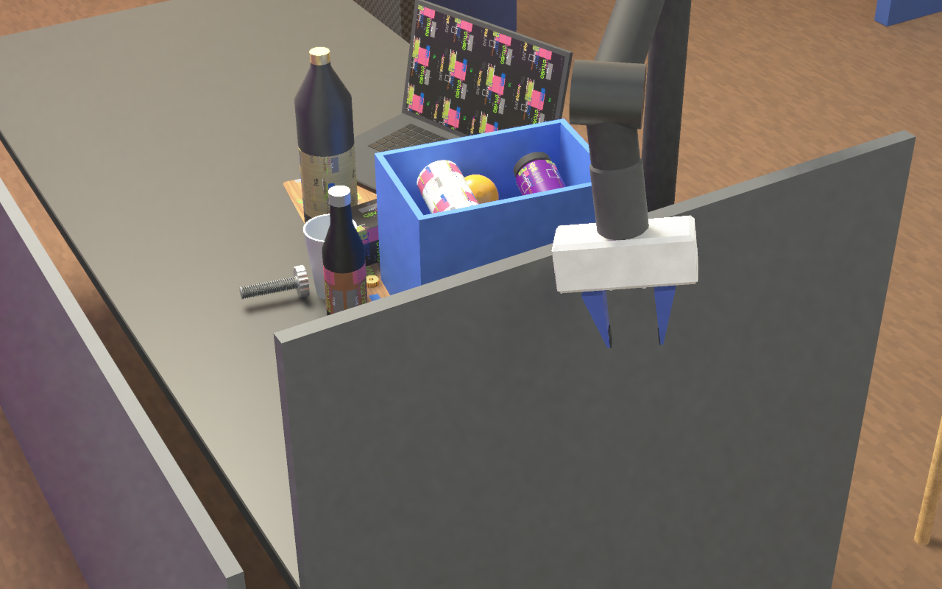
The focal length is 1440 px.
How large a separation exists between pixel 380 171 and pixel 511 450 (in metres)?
0.570

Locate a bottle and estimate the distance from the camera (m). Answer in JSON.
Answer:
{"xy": [343, 256], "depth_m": 2.001}

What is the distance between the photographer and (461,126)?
8.396ft

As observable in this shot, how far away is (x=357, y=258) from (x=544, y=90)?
0.576 m

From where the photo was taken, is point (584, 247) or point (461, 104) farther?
point (461, 104)

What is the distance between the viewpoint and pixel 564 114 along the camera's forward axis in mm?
4147

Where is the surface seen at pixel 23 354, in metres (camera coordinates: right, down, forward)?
(-0.772, 0.103, 2.476)

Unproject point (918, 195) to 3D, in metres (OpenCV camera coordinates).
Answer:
(1.168, -0.259, 3.752)

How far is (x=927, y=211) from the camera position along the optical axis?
3.684 metres

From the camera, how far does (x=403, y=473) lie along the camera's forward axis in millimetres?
1592

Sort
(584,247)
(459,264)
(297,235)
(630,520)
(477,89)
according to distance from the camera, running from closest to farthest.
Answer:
(584,247) < (630,520) < (459,264) < (297,235) < (477,89)

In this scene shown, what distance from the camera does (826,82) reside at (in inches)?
169.65

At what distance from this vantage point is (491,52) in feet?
8.119

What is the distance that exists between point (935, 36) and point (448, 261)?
3097mm

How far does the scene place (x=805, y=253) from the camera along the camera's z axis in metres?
1.761

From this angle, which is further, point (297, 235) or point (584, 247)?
point (297, 235)

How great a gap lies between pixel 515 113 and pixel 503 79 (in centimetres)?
6.1

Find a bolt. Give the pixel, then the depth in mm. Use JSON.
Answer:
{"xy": [280, 285], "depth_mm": 2147}

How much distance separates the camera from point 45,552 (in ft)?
8.822
